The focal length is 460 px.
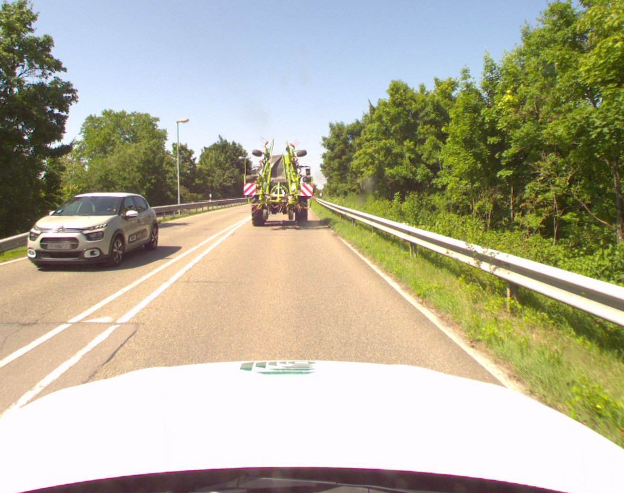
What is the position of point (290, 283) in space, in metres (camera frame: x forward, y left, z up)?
(7.43, 0.36, -0.55)

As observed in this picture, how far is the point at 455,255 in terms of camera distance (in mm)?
6947

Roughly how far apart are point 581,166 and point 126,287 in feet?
43.3

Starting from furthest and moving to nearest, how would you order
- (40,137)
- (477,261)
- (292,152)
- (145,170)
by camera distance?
(145,170) > (40,137) > (292,152) > (477,261)

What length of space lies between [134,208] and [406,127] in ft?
76.7

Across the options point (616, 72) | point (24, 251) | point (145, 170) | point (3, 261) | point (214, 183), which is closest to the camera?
point (616, 72)

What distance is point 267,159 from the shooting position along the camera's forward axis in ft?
56.3

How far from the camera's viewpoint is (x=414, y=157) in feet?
87.1

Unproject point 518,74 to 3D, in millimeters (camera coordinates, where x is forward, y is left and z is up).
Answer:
(17914, -7881, 6561)

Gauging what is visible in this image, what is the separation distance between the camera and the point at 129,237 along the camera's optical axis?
9.82m

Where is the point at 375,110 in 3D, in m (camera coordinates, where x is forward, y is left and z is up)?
(33.63, -4.56, 9.95)

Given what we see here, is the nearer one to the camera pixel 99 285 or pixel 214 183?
pixel 99 285

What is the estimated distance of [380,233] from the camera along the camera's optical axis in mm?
13733

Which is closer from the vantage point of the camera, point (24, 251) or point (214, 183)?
point (24, 251)

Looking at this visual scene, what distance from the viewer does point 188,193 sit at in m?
62.8

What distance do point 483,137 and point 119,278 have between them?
57.7ft

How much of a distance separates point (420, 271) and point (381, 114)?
21.5m

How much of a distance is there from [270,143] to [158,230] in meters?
6.47

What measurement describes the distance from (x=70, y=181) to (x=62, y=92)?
41.7 ft

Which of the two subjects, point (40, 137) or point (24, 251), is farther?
point (40, 137)

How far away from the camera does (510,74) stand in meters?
18.6

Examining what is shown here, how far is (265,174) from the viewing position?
55.8ft

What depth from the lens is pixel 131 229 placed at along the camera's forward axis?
10118mm
